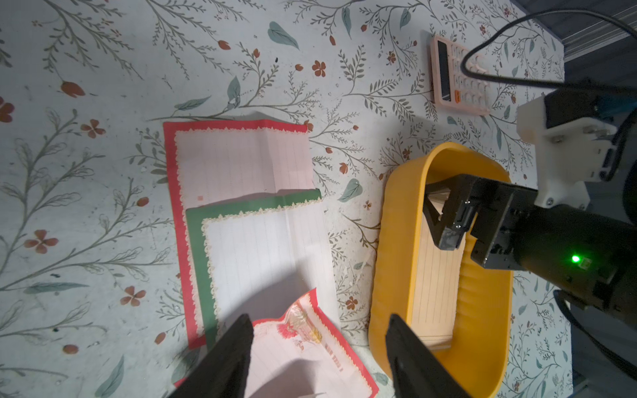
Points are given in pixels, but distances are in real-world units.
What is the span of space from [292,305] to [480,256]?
15.8cm

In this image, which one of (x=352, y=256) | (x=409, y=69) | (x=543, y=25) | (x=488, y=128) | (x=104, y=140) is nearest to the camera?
(x=104, y=140)

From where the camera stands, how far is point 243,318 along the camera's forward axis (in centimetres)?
9.0

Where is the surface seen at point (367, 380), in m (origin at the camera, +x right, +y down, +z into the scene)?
(0.052, 0.178, 0.234)

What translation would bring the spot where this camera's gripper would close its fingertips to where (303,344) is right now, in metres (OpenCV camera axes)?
(-0.014, 0.075, 0.110)

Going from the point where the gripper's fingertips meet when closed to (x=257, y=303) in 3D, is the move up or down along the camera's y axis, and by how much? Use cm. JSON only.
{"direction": "down", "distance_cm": 3.4}

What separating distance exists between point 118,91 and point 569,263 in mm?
332

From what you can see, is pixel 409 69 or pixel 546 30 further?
pixel 546 30

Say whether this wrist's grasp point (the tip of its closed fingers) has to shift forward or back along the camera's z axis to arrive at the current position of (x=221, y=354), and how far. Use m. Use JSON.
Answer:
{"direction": "back", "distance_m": 0.024}

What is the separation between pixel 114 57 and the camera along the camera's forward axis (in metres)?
0.16

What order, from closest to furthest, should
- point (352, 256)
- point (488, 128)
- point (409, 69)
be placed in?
1. point (352, 256)
2. point (409, 69)
3. point (488, 128)

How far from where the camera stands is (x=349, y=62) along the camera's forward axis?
0.814ft

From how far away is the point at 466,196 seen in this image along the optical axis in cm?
18.4

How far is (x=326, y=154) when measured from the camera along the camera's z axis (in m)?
0.23

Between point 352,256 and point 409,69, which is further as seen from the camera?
point 409,69

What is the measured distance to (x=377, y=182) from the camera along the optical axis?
0.853 feet

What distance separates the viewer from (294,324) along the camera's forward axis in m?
0.20

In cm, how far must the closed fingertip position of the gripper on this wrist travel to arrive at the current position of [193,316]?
13.1

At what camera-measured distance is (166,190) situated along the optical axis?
6.74 inches

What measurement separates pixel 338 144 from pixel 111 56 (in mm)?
192

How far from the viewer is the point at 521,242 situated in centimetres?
17.5

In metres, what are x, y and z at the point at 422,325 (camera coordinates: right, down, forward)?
(0.124, 0.140, 0.264)

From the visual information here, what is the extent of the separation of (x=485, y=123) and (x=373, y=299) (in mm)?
321

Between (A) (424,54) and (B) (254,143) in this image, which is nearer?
(B) (254,143)

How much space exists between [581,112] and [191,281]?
308 millimetres

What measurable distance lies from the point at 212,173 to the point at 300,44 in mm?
149

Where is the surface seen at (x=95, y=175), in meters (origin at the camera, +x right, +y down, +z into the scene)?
(-0.154, -0.015, 0.154)
